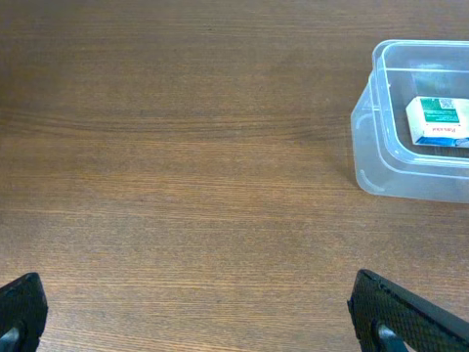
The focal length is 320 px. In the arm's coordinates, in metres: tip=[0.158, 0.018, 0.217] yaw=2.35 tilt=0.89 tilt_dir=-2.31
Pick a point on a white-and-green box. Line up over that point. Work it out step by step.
White-and-green box: at (464, 119)
Spot straight below the gripper: (212, 313)
Offset right in the image: about 0.275 m
Offset up in the image: about 0.194 m
Image right, in the arm's axes = (cos(yaw), sin(yaw)) = (cos(2.35), sin(2.35)) = (-0.703, 0.711)
Image up, in the arm's axes = (-sin(yaw), cos(yaw)) = (-0.711, -0.703)
Move = offset right * image right + offset up * image up = 0.275 * (-0.703, 0.711) + 0.194 * (-0.711, -0.703) = (-0.331, 0.059) m
Goal = tip + move = (0.158, 0.018) + (-0.331, 0.059) = (-0.173, 0.077) m
Distance to move = sqrt((-0.331)^2 + 0.059^2) = 0.336 m
Lined up before the move (within 0.02 m)? 0.336 >= 0.02, so no
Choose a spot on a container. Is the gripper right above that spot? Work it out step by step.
Container: at (373, 171)
Spot straight below the gripper: (212, 313)
Offset right in the image: about 0.161 m
Offset up in the image: about 0.130 m
Image right, in the arm's axes = (cos(yaw), sin(yaw)) = (cos(2.35), sin(2.35)) = (-0.703, 0.711)
Image up, in the arm's axes = (-sin(yaw), cos(yaw)) = (-0.711, -0.703)
Move = offset right * image right + offset up * image up = 0.161 * (-0.703, 0.711) + 0.130 * (-0.711, -0.703) = (-0.206, 0.023) m
Goal = tip + move = (0.158, 0.018) + (-0.206, 0.023) = (-0.048, 0.041) m
Distance to move = sqrt((-0.206)^2 + 0.023^2) = 0.207 m
Lined up (within 0.02 m)? 0.207 >= 0.02, so no
